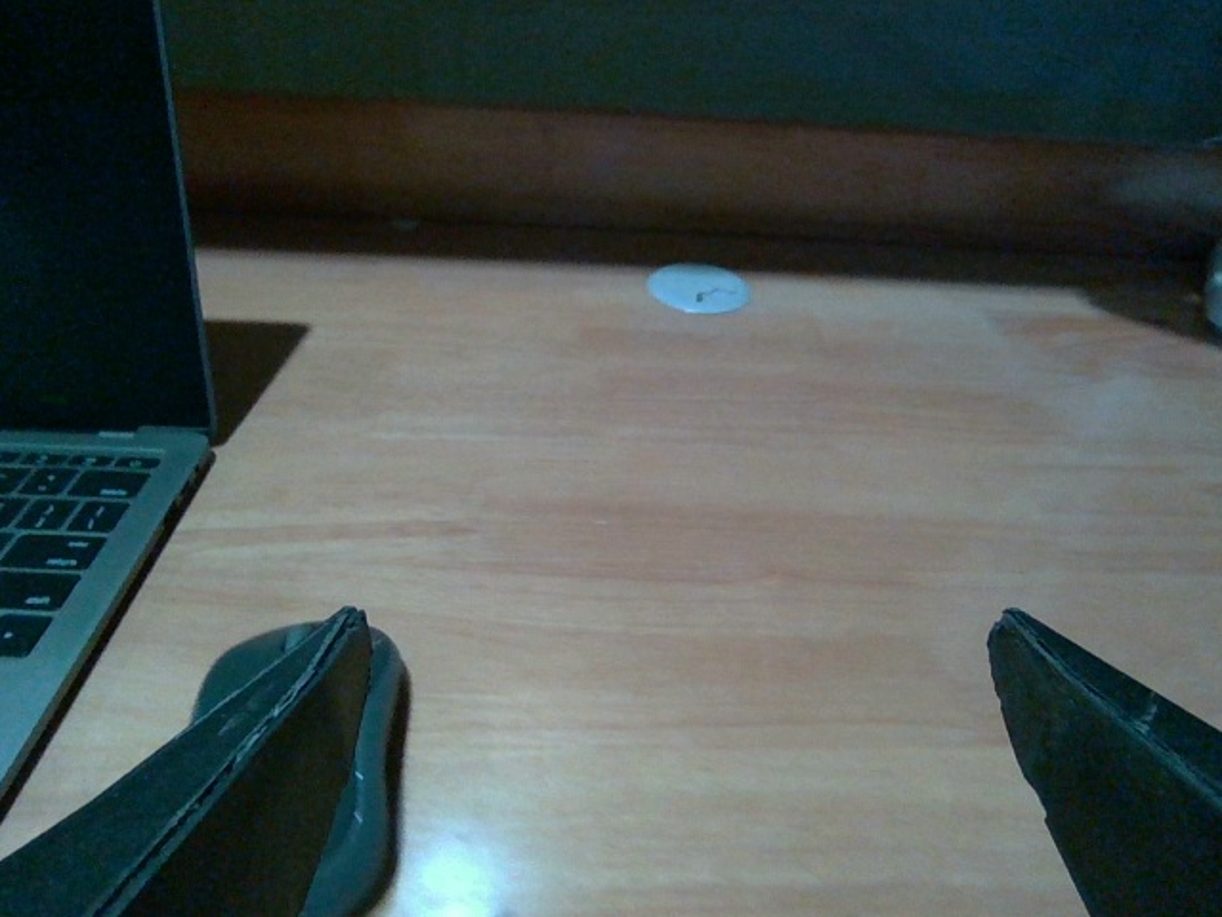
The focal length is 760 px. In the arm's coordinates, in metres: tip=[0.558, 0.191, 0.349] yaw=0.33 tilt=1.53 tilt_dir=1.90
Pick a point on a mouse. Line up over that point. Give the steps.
Mouse: at (358, 854)
Where the gripper would land: below the picture
Error right in the picture ≈ -0.070 m
Error up in the picture ≈ 0.039 m
Picture right, in the arm's axes = (cos(yaw), sin(yaw)) = (cos(0.33), sin(0.33)) = (0.946, 0.324)
Picture up, in the arm's axes = (-sin(yaw), cos(yaw)) = (-0.324, 0.946)
Move = error right × picture right + error up × picture up = -0.070 × (0.946, 0.324) + 0.039 × (-0.324, 0.946) = (-0.079, 0.014) m
New position = tip + move = (0.558, 0.191) + (-0.079, 0.014) = (0.479, 0.205) m
Distance to move = √((-0.079)² + 0.014²) = 0.080 m
Lined up to begin with (within 0.02 m)? 0.080 ≥ 0.02, so no
